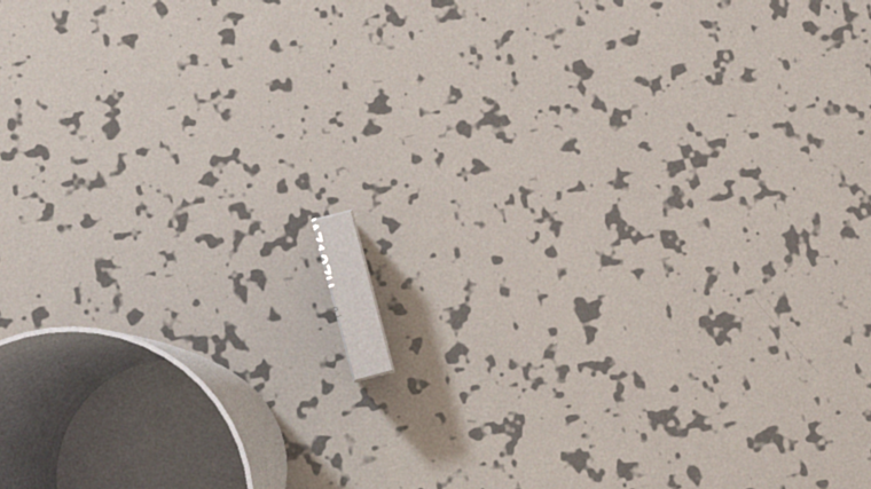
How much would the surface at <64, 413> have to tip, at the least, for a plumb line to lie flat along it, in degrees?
4

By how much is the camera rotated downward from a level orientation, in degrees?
81

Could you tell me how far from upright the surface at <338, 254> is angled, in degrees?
90

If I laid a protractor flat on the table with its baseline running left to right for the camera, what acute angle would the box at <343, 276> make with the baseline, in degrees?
75

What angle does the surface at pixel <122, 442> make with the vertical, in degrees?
90

